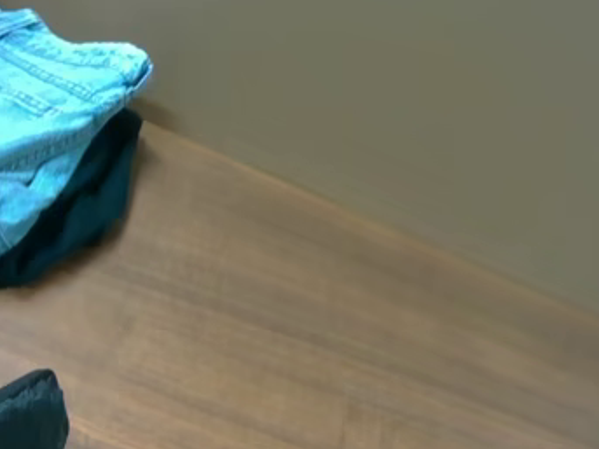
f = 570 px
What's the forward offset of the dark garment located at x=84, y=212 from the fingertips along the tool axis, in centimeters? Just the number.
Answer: 30.4
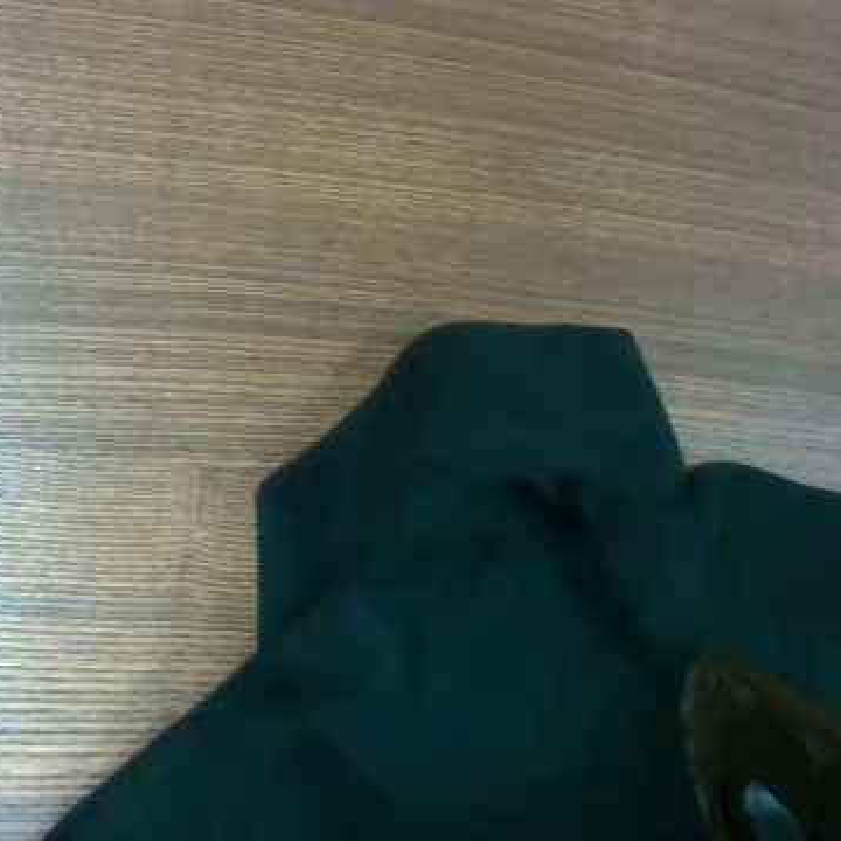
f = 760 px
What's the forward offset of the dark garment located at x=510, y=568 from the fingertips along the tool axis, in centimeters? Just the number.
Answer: 12.8
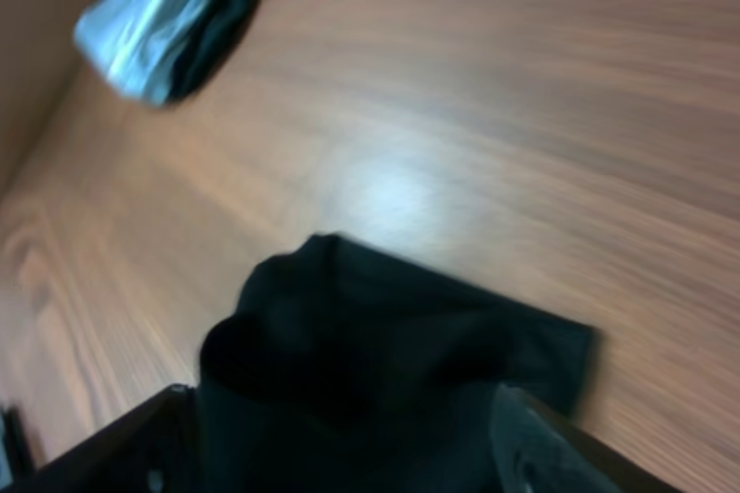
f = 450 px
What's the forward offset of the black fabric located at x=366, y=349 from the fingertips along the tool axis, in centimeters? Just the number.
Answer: 15.5
